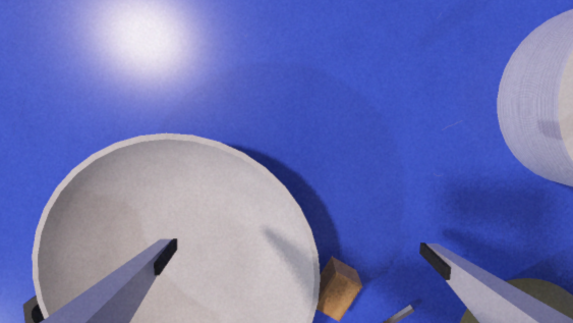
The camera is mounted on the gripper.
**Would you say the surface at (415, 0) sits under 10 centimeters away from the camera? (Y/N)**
N

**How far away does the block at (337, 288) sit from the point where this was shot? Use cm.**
It's 20.4 centimeters away.

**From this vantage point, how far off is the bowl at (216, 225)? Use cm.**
Somewhere near 21.9 centimeters.

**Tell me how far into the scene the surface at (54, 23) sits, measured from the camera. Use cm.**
The surface at (54, 23) sits about 20.6 centimeters away.

